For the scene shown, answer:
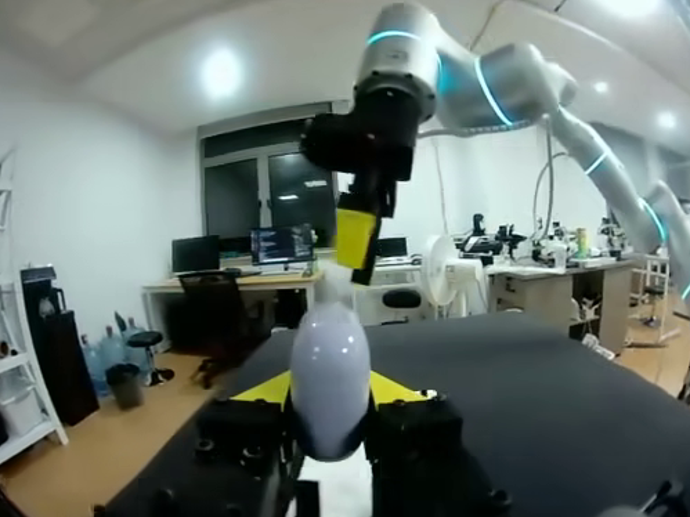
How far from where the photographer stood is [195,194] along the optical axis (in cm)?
313.7

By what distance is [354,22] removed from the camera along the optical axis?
160.1 centimetres

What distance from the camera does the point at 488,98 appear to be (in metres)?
0.272

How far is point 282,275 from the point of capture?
8.105 ft

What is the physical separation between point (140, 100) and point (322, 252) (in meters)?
2.492

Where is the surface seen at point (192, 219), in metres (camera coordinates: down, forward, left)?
(-0.478, 3.107, 1.801)

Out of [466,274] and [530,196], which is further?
[530,196]

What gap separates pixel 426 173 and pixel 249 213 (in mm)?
2019

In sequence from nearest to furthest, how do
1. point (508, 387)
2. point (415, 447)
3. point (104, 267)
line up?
point (415, 447), point (508, 387), point (104, 267)

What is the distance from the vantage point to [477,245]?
1768mm

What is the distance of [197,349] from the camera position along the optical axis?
267.7 centimetres

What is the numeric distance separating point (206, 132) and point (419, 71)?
3.595m

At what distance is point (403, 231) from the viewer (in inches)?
116.40

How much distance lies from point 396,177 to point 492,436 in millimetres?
297

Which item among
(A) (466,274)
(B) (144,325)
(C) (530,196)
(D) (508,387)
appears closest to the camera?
(D) (508,387)

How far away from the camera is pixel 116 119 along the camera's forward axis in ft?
6.251

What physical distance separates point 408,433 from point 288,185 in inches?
128.74

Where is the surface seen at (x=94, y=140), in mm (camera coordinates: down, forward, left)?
(-1054, 1665, 2151)

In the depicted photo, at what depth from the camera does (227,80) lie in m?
2.143

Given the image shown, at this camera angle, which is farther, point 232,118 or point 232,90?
point 232,118

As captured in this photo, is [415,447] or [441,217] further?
[441,217]

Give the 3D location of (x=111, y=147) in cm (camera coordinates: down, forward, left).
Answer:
(-105.0, 189.1, 213.1)

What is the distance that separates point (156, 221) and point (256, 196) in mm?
1177
